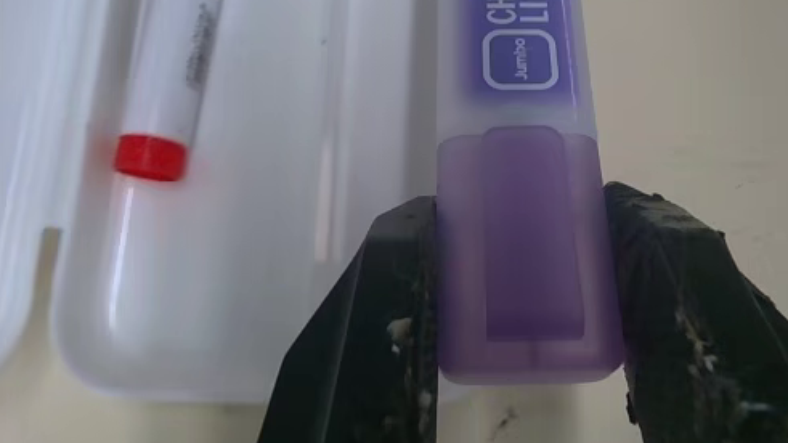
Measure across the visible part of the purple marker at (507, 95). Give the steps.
Actual size ≈ 2.3 cm
Endpoints: (439, 97), (589, 94)
Size in the image = √((589 − 439)² + (97 − 94)²) = 150 px
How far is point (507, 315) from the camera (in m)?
0.08
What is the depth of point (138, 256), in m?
0.13
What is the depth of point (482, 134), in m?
0.09
